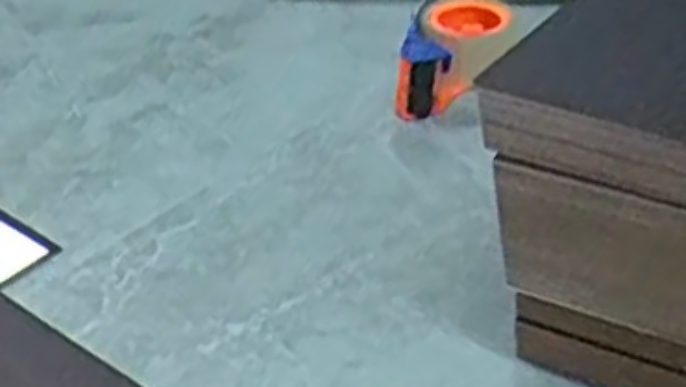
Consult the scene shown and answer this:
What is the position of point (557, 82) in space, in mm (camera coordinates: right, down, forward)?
(190, -98, 1019)

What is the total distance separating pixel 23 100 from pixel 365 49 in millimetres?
347

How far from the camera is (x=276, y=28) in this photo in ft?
3.862

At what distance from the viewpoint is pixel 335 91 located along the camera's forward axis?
1076 millimetres

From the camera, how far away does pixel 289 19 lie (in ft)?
3.935

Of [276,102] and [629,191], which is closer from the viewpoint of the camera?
[629,191]

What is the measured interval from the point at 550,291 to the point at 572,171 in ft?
0.299

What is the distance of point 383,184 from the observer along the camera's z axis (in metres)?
0.916

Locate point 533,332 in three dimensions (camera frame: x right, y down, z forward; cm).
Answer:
(12.1, 8.8, 72.7)

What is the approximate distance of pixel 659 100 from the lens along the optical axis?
959mm

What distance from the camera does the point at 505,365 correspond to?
743 millimetres

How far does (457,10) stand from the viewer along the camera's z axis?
110.4 centimetres

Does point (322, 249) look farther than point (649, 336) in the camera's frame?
Yes

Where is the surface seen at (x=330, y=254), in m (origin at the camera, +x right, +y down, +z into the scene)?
(-0.010, 0.045, 0.845)

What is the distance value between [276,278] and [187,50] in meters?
0.391

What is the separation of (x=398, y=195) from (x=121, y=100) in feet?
1.028

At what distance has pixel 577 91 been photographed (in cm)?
101.7

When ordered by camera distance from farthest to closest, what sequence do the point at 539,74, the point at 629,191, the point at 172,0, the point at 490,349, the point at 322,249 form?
the point at 172,0, the point at 539,74, the point at 322,249, the point at 490,349, the point at 629,191

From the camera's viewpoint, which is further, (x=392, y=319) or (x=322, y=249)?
(x=322, y=249)

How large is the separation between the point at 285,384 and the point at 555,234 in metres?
0.199

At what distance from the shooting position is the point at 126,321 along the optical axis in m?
0.788

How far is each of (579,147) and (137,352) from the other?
12.97 inches

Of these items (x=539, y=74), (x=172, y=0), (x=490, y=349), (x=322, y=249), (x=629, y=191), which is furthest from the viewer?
(x=172, y=0)
